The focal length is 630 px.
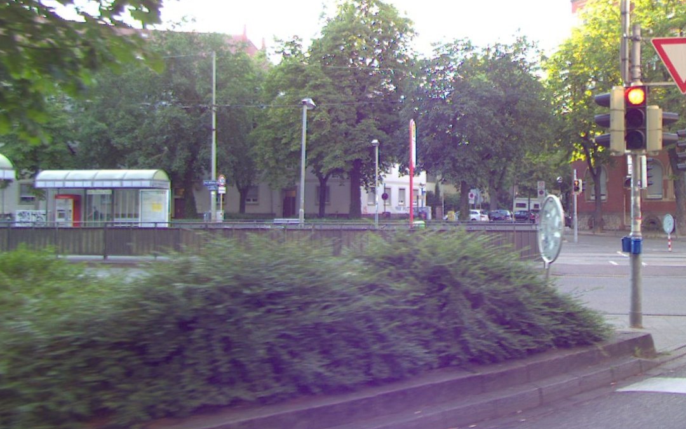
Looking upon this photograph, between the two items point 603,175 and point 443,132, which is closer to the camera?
point 443,132

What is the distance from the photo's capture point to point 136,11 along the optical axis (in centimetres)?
552

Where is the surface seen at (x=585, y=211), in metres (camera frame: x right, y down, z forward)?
(17.91, -0.18, 44.32)

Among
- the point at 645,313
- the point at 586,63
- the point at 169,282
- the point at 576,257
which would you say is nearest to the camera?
the point at 169,282

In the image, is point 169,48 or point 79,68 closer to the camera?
point 79,68

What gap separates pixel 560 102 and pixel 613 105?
34.4m

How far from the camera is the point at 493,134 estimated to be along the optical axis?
34.0m

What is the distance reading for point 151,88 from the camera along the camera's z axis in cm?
4278

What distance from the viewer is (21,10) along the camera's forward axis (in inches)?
208

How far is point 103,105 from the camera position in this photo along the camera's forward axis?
41595 mm

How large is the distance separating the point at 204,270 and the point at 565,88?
37876mm

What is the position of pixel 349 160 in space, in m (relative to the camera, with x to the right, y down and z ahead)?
(0.48, -3.42, 41.14)

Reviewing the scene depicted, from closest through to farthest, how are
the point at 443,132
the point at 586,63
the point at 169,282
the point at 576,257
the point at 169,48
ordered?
the point at 169,282 < the point at 576,257 < the point at 443,132 < the point at 586,63 < the point at 169,48

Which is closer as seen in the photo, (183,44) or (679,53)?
(679,53)

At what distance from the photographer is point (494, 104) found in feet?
105

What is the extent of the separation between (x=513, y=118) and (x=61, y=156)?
2909 centimetres

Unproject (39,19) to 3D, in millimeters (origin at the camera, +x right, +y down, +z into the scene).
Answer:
(-2513, -1574, 5543)

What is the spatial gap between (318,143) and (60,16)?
3023 centimetres

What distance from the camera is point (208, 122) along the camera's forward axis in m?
39.7

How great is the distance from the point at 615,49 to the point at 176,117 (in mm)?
33586

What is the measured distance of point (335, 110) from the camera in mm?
37038

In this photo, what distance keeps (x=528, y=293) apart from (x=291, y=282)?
7.04ft

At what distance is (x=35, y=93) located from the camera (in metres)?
6.15
